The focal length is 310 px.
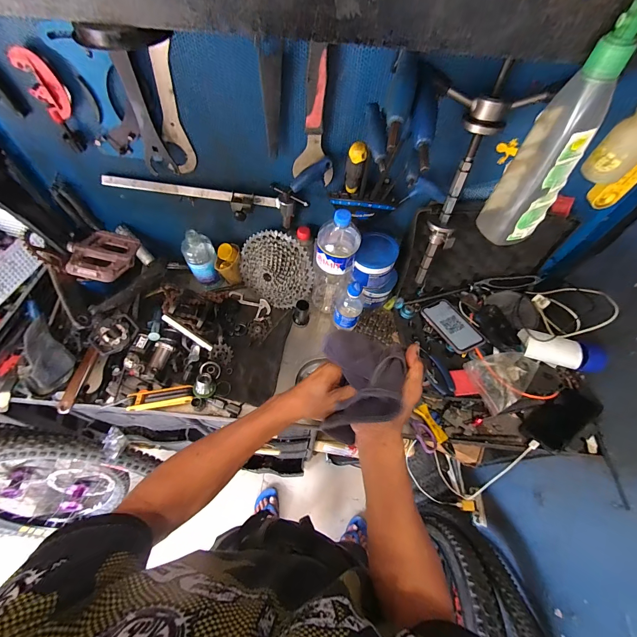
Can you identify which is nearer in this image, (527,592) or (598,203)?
(598,203)

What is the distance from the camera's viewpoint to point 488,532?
3.177 ft

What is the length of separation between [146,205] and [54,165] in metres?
0.176

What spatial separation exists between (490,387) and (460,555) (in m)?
0.527

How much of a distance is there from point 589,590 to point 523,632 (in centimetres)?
18.6

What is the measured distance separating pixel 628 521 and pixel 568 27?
81.9 centimetres

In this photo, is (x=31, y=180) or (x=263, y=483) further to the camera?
(x=263, y=483)

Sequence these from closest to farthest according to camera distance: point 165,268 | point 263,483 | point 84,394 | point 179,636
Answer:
point 179,636, point 84,394, point 165,268, point 263,483

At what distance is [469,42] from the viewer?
26.6 centimetres

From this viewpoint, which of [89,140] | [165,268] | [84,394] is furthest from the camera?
[165,268]

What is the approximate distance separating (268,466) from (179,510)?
0.918 meters

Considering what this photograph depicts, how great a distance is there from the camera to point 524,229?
37.5 cm

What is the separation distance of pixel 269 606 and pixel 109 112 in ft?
2.434

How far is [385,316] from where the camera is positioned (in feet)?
2.666

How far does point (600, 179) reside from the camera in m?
0.344

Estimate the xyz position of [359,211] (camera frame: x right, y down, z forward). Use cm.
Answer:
(8.2, -21.8, 63.5)

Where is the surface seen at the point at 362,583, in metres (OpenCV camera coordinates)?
(0.053, 0.318, 0.360)

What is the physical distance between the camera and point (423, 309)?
0.790 m

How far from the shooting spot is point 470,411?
27.56 inches

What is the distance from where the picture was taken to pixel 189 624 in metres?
0.214

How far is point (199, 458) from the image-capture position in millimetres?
401

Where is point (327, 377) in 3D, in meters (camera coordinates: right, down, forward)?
(0.012, 0.084, 0.431)

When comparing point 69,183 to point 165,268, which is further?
point 165,268
